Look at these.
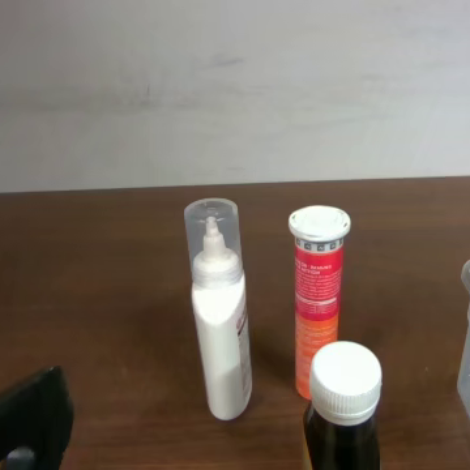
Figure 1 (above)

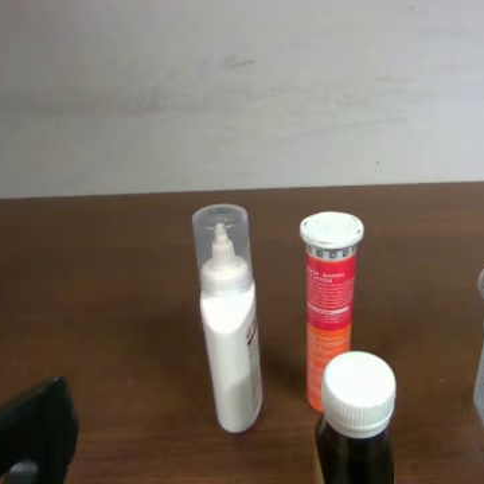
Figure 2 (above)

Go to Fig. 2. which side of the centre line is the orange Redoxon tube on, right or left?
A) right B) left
A
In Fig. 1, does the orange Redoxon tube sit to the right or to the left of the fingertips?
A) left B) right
B
